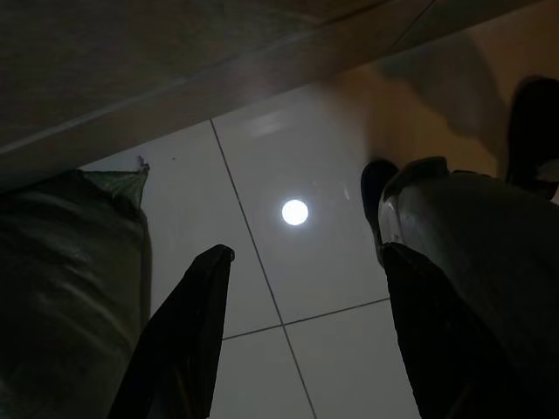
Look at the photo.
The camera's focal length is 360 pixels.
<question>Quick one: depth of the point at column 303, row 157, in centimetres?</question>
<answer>62.4</answer>
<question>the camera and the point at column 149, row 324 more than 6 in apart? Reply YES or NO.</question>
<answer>NO</answer>
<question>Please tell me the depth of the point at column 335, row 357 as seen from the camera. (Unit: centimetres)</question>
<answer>68.2</answer>
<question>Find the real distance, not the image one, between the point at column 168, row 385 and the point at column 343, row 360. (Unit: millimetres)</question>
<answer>688</answer>
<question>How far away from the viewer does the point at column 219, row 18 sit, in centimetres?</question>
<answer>18.9</answer>
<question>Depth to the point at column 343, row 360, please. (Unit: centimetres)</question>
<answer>68.1</answer>
